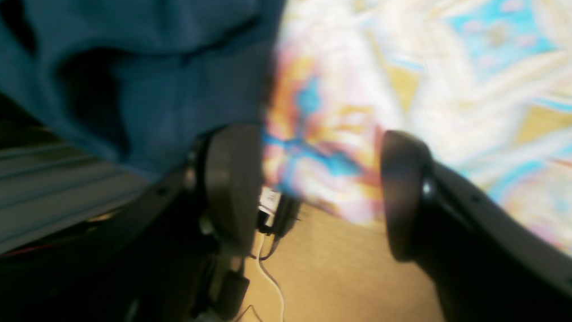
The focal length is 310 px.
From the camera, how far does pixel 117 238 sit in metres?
0.067

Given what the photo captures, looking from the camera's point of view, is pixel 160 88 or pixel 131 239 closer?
pixel 131 239

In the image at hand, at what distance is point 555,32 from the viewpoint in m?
0.098

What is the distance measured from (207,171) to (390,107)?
78 mm

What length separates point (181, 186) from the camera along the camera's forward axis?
0.281 ft

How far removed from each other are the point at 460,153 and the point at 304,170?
6.7cm

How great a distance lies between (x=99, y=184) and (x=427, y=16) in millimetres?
341

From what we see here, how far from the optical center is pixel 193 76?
0.152m

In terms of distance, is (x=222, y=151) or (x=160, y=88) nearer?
(x=222, y=151)

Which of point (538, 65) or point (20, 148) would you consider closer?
point (538, 65)

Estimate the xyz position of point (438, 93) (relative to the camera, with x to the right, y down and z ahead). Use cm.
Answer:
(6.0, -2.6, 11.6)

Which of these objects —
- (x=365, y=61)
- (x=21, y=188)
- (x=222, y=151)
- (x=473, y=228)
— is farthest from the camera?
(x=21, y=188)

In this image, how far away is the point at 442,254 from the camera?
0.246ft

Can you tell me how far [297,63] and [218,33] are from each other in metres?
0.038

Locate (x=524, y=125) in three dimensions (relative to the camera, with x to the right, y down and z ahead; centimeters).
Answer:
(8.8, -1.3, 10.7)

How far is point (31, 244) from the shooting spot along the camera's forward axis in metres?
0.281

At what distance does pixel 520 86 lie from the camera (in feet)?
0.343

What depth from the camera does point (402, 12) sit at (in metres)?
0.115

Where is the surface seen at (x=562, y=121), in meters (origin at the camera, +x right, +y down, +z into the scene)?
(0.099, -0.014, 0.102)

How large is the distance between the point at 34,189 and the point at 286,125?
0.256m

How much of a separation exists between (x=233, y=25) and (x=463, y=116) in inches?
4.04

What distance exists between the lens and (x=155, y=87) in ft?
0.532

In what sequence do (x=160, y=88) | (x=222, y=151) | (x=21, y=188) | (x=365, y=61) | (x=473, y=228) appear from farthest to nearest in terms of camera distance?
(x=21, y=188) > (x=160, y=88) > (x=365, y=61) > (x=222, y=151) > (x=473, y=228)
